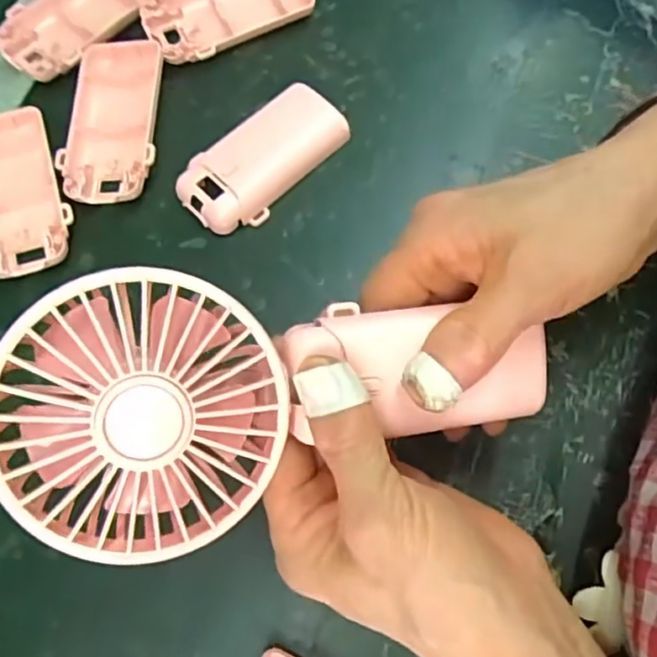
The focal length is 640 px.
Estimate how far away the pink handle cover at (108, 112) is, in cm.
34.6
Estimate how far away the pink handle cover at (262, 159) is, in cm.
34.1
